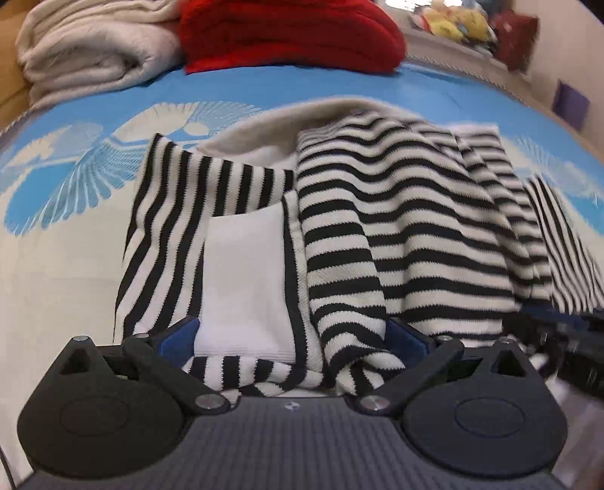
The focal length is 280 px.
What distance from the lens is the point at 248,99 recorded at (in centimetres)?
41.5

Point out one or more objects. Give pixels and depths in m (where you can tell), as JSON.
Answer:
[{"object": "red blanket", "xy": [290, 34], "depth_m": 0.518}, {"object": "folded cream blanket", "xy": [94, 56], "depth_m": 0.457}, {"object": "small black-and-white striped garment", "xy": [396, 225]}]

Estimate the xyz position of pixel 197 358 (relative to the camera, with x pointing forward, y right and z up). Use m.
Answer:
(0.119, -0.046, -0.049)

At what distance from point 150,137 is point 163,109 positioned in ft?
0.363

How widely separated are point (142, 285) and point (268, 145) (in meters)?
0.148

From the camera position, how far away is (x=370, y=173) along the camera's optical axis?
17.0 centimetres

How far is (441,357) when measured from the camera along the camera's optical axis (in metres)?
0.078

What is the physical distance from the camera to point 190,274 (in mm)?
163

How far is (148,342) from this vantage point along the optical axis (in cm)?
9.3

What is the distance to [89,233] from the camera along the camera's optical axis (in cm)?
20.5

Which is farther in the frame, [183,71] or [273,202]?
[183,71]

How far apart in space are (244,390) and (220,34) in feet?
2.339

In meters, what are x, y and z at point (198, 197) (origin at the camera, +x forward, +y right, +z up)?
(0.189, -0.069, 0.039)

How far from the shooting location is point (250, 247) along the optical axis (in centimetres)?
16.4

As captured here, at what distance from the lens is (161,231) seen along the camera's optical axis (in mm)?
180

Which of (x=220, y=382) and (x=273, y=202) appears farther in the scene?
(x=273, y=202)

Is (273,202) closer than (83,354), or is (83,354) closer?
(83,354)

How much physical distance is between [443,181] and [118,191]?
0.290 metres
